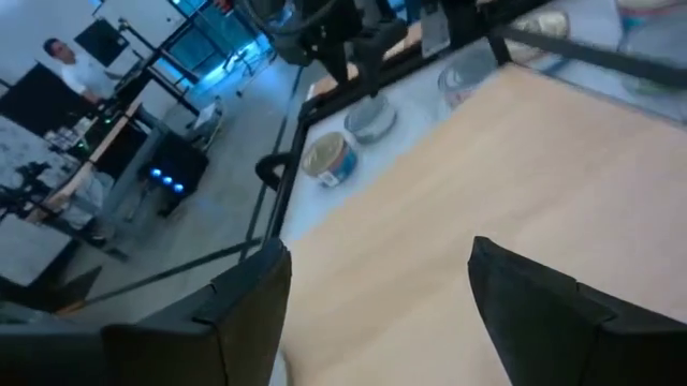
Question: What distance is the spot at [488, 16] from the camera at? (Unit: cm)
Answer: 56 centimetres.

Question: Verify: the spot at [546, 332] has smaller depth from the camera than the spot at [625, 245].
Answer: Yes.

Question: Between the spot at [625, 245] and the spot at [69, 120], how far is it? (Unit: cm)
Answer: 421 centimetres.

